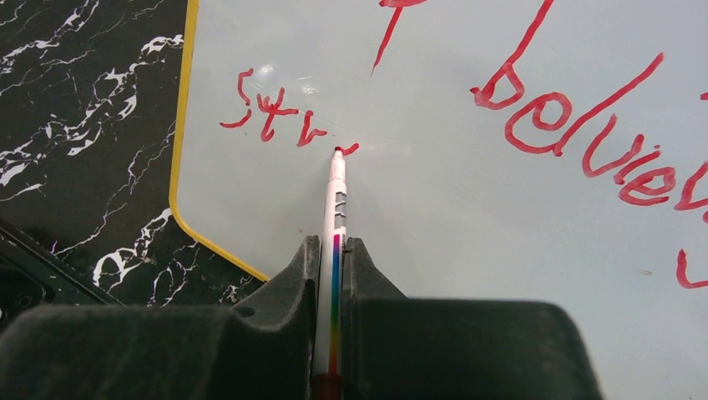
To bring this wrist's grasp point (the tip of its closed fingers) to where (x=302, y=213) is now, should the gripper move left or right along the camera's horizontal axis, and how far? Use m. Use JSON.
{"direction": "left", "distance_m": 0.025}

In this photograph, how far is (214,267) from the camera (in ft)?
0.961

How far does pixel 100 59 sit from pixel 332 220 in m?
0.349

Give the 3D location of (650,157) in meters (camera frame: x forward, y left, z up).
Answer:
(0.148, -0.123, 0.019)

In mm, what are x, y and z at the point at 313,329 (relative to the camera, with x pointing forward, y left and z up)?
(88, 10, -31)

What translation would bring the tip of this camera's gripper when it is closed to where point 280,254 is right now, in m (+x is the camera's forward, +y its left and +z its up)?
(0.100, 0.043, -0.017)

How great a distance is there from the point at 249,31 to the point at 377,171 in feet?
0.330

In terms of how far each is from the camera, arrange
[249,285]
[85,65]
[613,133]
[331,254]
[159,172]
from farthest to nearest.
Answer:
[85,65] → [159,172] → [249,285] → [613,133] → [331,254]

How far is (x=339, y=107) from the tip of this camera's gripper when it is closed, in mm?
79

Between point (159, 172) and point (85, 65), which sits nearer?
point (159, 172)

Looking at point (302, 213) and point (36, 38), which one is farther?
point (36, 38)

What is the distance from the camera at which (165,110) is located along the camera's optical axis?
0.339 metres

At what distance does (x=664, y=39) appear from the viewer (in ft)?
0.435

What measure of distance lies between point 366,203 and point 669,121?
0.455 feet

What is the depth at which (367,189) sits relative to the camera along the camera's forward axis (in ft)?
0.664

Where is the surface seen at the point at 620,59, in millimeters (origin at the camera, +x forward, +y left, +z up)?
(139, -103, 56)

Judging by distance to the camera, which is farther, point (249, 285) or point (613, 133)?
point (249, 285)

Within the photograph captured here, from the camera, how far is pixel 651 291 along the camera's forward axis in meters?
0.170

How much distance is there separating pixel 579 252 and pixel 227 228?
0.713 ft

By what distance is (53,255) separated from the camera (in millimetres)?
286

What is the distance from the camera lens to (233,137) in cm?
22.3

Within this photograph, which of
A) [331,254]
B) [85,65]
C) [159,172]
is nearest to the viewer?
[331,254]

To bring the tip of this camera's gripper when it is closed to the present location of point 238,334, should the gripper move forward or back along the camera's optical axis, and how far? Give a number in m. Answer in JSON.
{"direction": "back", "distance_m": 0.109}

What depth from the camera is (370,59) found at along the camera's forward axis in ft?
0.568

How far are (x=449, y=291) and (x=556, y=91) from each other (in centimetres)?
11.9

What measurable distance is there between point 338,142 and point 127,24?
0.322 metres

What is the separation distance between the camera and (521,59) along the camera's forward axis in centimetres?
15.1
